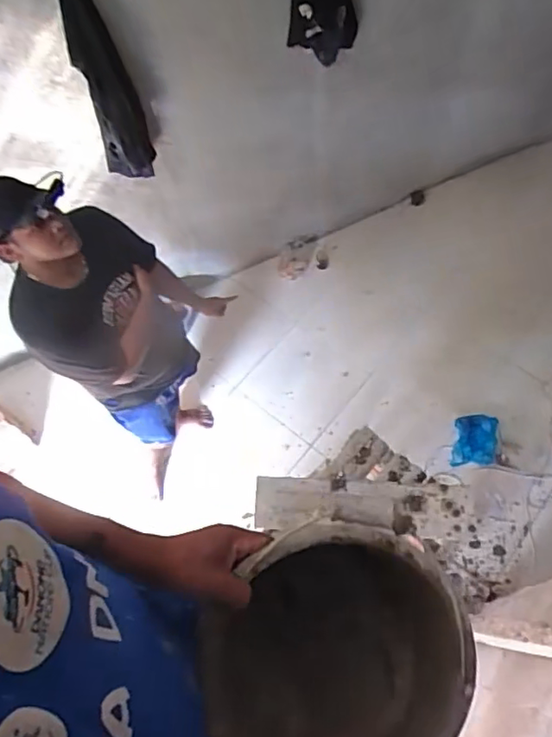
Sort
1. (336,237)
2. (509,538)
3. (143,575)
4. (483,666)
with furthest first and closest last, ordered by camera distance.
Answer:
(336,237)
(509,538)
(483,666)
(143,575)

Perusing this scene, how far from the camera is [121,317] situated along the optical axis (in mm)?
1537

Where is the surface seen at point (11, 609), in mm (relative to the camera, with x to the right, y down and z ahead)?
(-121, 110, 267)

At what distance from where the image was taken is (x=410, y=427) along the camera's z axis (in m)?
2.463

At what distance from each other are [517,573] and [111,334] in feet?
5.633

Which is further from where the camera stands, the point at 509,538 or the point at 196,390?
the point at 196,390

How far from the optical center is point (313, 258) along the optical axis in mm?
2682

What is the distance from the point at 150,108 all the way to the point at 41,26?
0.438m

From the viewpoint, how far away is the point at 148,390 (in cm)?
179.9

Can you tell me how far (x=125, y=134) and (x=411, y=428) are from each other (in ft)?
5.259

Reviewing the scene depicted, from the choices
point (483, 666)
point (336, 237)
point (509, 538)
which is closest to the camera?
point (483, 666)

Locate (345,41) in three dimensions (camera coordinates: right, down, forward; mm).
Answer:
(232, -1095, 1874)

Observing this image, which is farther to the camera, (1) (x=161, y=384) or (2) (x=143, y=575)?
(1) (x=161, y=384)

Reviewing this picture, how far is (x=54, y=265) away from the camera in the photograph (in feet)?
4.473

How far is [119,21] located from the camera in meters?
1.609

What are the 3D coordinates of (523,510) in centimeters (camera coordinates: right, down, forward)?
(98.3, 56.1, 224.1)

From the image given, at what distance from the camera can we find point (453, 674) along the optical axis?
576 millimetres

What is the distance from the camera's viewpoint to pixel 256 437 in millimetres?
2423

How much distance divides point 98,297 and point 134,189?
0.687m

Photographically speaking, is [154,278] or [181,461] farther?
[181,461]

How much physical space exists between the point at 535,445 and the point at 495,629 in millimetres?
1197

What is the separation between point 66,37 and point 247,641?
5.198ft

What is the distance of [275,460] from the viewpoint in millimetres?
2382
